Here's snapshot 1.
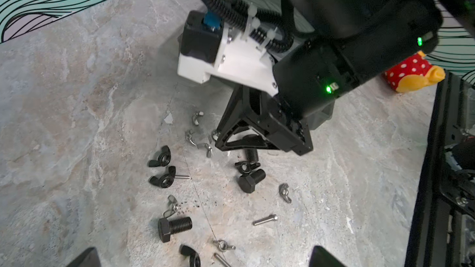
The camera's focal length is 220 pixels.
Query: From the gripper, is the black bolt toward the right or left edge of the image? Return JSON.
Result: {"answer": "left"}
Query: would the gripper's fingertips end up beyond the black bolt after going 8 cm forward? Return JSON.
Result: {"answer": false}
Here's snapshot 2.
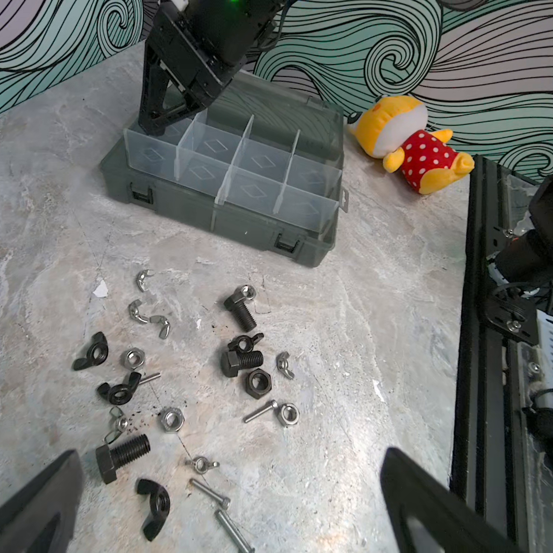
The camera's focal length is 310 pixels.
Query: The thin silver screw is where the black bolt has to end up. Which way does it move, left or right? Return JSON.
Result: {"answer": "right"}
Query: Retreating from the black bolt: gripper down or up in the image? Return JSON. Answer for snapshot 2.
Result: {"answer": "up"}
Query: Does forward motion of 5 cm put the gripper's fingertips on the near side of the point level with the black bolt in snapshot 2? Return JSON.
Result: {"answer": true}
